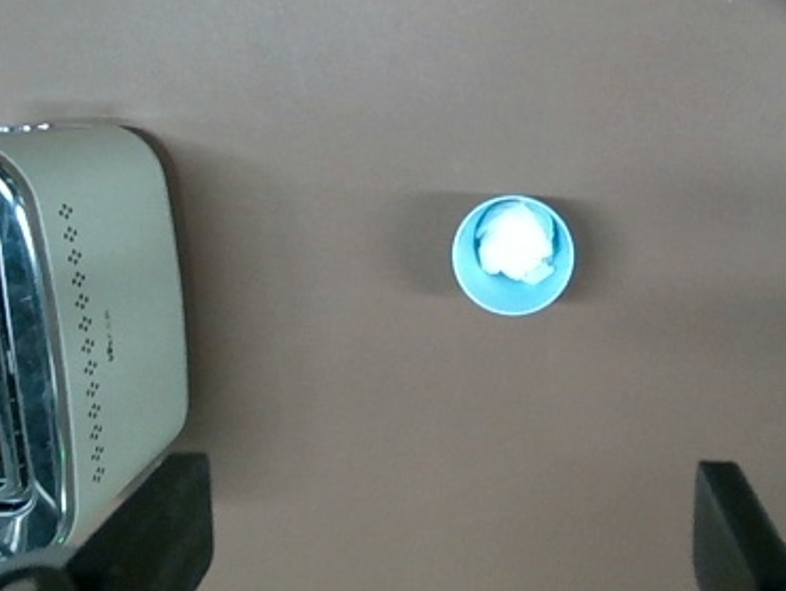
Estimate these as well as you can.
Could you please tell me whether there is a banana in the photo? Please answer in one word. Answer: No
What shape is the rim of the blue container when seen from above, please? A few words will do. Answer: Round, like a circle
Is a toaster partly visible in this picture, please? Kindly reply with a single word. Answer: Yes
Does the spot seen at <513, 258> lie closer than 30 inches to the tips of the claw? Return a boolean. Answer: True
